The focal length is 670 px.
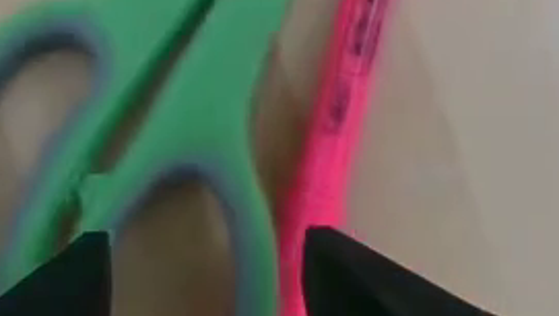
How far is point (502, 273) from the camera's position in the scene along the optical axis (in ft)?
0.478

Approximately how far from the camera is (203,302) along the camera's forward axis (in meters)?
0.130

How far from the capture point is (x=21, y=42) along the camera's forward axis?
124 millimetres

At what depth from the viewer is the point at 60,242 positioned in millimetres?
122

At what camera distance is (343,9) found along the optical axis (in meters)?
0.138

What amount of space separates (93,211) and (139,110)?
22 millimetres

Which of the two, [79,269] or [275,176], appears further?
[275,176]

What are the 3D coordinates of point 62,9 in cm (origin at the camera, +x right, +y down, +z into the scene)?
(-4.2, -2.9, 12.5)

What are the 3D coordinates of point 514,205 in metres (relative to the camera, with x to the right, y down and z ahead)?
(0.047, 0.010, 0.147)

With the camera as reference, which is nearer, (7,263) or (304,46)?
(7,263)

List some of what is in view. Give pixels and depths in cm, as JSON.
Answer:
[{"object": "pink highlighter", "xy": [345, 77], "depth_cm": 13.3}]

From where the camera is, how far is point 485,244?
0.477 feet

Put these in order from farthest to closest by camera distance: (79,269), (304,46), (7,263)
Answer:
(304,46) → (7,263) → (79,269)

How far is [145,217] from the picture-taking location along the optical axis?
129mm

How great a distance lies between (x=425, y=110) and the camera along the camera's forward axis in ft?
0.475

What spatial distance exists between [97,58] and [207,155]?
28 mm

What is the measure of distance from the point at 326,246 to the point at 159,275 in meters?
0.042

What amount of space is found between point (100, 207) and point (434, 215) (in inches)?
2.66
